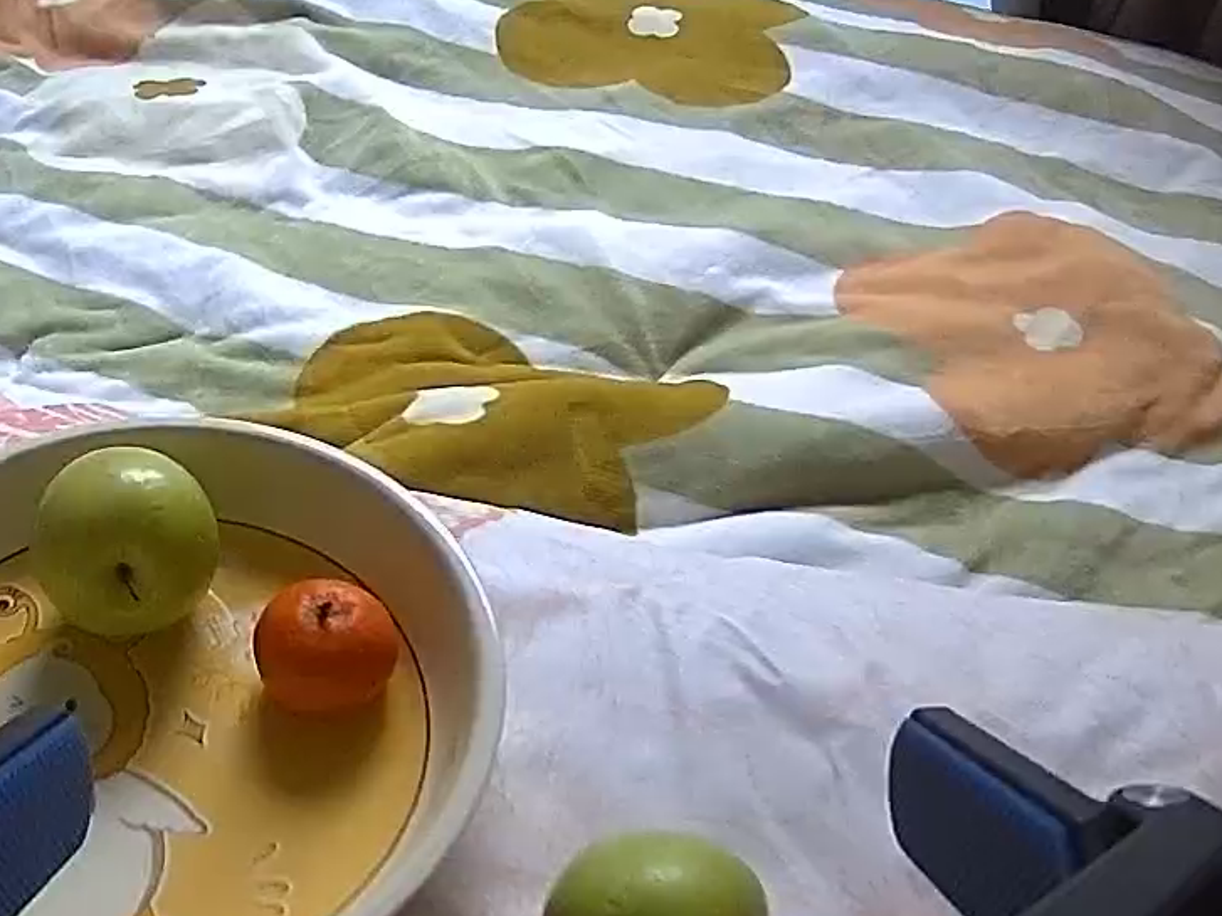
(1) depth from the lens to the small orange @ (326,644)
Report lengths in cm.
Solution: 32.5 centimeters
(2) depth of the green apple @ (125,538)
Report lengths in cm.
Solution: 33.2 centimeters
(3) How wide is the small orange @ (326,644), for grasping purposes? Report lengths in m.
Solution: 0.041 meters
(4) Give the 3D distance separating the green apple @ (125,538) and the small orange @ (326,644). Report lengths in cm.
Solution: 6.3 centimeters
